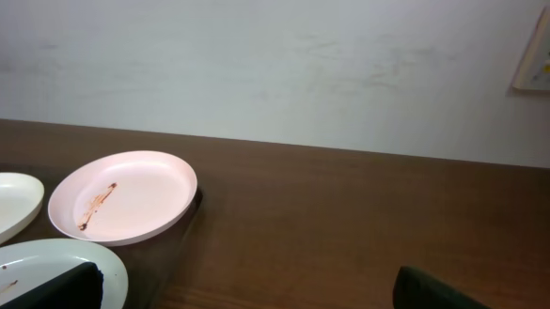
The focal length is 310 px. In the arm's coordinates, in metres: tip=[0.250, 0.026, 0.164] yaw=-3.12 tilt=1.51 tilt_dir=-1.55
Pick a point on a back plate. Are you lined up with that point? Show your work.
Back plate: at (124, 196)
Spot straight below the gripper: below the picture
Error right in the picture ≈ -0.172 m
Error up in the picture ≈ 0.293 m
Picture right, in the arm's axes = (cos(yaw), sin(yaw)) = (cos(-3.12), sin(-3.12)) = (-1.000, -0.022)
Picture up, in the arm's axes = (-sin(yaw), cos(yaw)) = (0.022, -1.000)
Move = error right × picture right + error up × picture up = -0.172 × (-1.000, -0.022) + 0.293 × (0.022, -1.000) = (0.178, -0.289) m
Goal = tip + move = (0.250, 0.026) + (0.178, -0.289) = (0.428, -0.263) m
Length of the move = √(0.178² + (-0.289)²) = 0.339 m
Lined up (within 0.02 m)? 0.339 ≥ 0.02, so no
